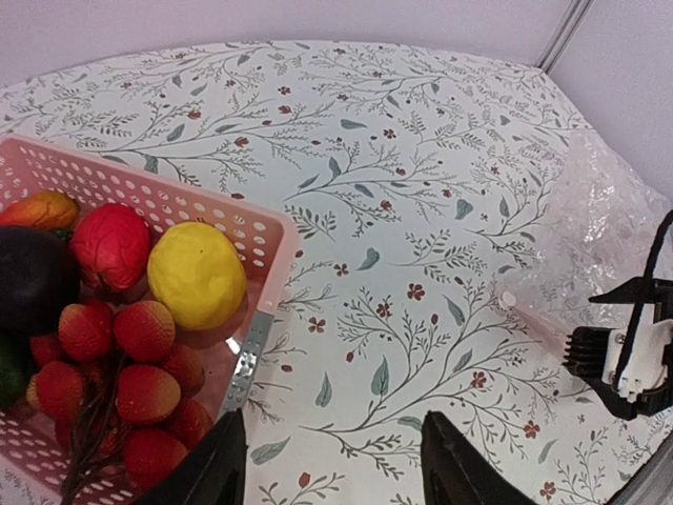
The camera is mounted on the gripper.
1. Along the camera's depth axis, is the pink basket located at [34, 165] closer or farther than the dark green fruit located at [38, 265]?
farther
2. As the picture shows it, must the pink basket located at [34, 165] be moved right or left so that it lines up with the unmoving gripper?
right
3. Would moving the gripper left take it toward the dark green fruit located at [38, 265]? Answer yes or no.
yes
4. With respect to the picture, does the pink basket located at [34, 165] head down or up to reach the dark green fruit located at [38, 265]?
down
